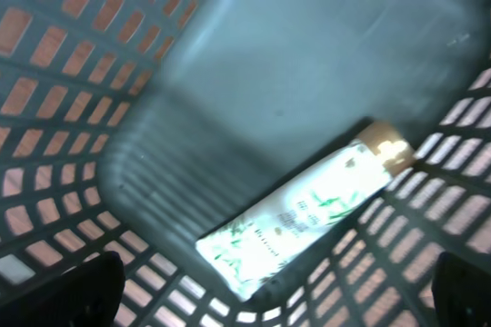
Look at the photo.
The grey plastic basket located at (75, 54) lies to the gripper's left.
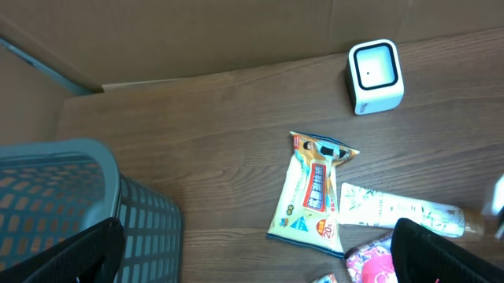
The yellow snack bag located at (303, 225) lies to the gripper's right.
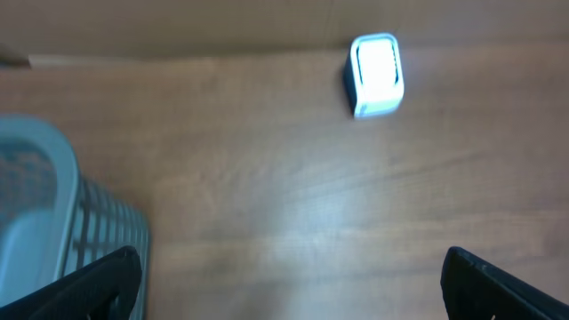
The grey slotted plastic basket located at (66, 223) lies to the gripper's left.
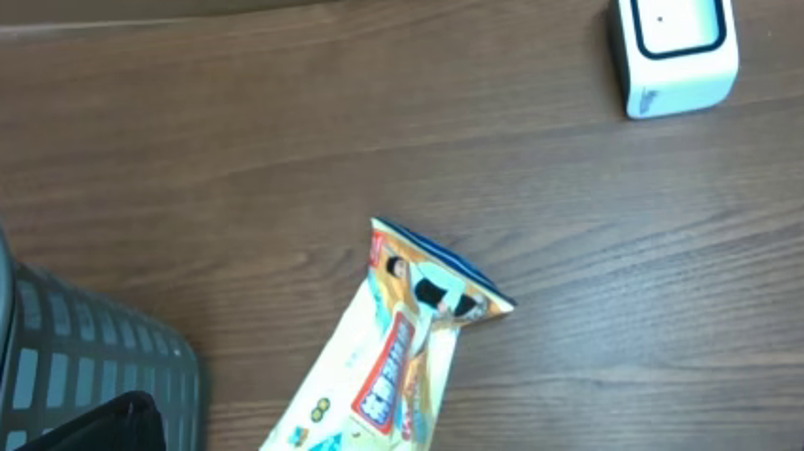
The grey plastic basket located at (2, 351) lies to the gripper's left.
